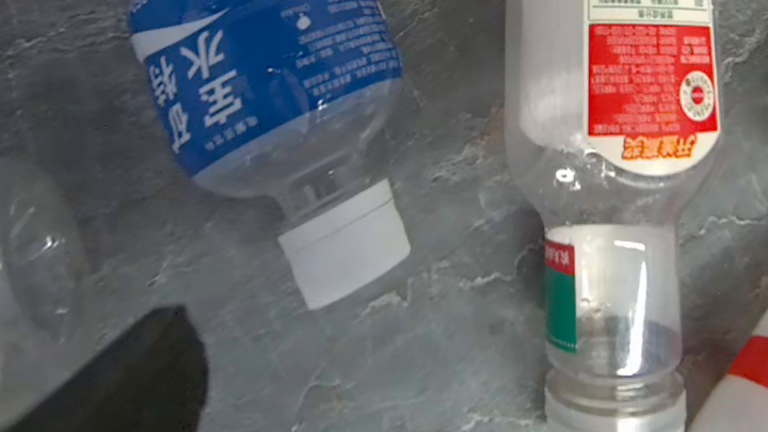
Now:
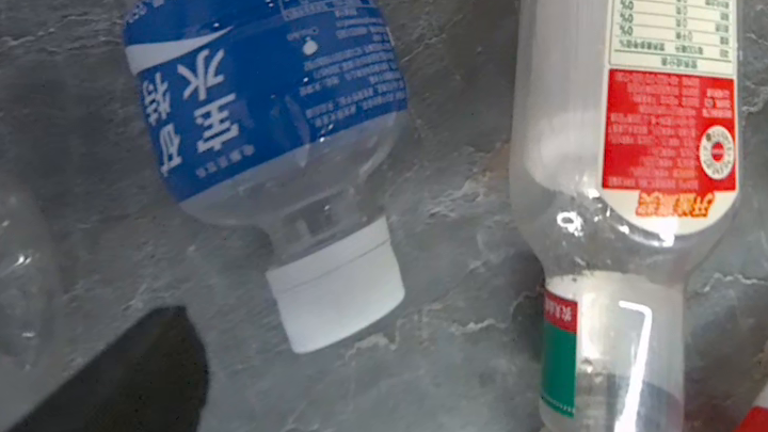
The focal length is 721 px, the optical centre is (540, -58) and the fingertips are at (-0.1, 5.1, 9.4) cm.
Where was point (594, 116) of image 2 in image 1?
[579, 72]
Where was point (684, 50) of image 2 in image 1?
[659, 2]
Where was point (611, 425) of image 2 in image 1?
[615, 360]
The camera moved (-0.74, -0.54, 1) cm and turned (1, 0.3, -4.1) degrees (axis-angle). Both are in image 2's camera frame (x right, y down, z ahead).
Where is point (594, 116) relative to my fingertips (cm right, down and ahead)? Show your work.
Match in image 1: (579, 72)
Lens distortion: small, but non-square pixels can throw off triangulation
Depth ≈ 19.1 cm
Right of the camera ≈ 1.4 cm
Down from the camera ≈ 4.3 cm
Offset = (right, down, depth) − fingertips = (1.4, 4.3, 19.1) − (-0.1, 5.1, 9.4) = (1.5, -0.8, 9.7) cm
Between the fingers? no
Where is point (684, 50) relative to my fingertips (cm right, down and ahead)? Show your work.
Match in image 1: (659, 2)
Lens distortion: small
With the camera's turn undone = (659, 2) rotated by (-1, -0.3, 4.1) degrees = (650, 23)
Disparity in x = 650 − 684 = -34 px
Pixels from centre = 650 − 540 = 110 px
Depth = (focal length × move right − pixels from centre × move ahead) / disparity = (721 × (-0.74) − 110 × 1) / (-34) = (-533.54 − 110) / (-34) = -643.54 / (-34) = 18.9 cm
Right of the camera = (x − centre x) × depth / focal length = (684 − 540) × 18.9 / 721 = 3.8 cm
Down from the camera = (y − centre y) × depth / focal length = (50 − (-58)) × 18.9 / 721 = 2.8 cm
Offset = (right, down, depth) − fingertips = (3.8, 2.8, 18.9) − (-0.1, 5.1, 9.4) = (3.9, -2.3, 9.5) cm
Between the fingers? no
